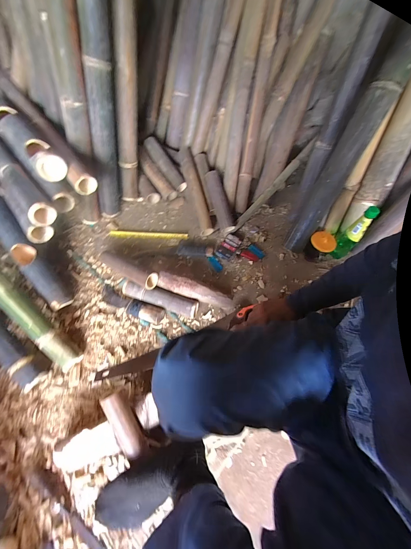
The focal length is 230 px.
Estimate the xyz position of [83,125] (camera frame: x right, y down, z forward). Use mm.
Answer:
(-346, -423, 648)

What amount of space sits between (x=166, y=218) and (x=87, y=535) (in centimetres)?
88.3

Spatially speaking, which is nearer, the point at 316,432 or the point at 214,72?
the point at 316,432

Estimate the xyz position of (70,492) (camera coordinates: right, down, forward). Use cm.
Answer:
(-30.3, 48.9, 51.4)

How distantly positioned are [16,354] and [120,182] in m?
0.635

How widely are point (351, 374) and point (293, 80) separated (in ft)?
2.911

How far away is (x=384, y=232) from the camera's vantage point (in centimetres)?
69.3

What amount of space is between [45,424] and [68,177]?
65.2cm

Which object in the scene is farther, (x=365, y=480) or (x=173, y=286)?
(x=173, y=286)

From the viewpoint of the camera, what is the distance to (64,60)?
0.547 m

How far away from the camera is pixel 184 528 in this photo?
0.308 m

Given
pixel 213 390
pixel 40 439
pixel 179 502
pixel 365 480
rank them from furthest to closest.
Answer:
pixel 40 439
pixel 179 502
pixel 365 480
pixel 213 390

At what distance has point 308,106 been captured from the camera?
0.883 metres

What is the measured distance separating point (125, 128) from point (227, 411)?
0.855m

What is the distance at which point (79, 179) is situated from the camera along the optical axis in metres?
0.608

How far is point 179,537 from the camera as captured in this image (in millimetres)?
305

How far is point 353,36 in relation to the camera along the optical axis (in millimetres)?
714

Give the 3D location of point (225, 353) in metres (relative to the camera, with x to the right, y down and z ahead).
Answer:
(0.025, 0.101, 0.292)

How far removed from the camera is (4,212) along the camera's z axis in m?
0.636

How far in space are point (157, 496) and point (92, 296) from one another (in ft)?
1.780

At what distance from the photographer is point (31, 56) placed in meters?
0.657

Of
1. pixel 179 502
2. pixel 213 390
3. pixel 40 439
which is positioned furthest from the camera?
pixel 40 439
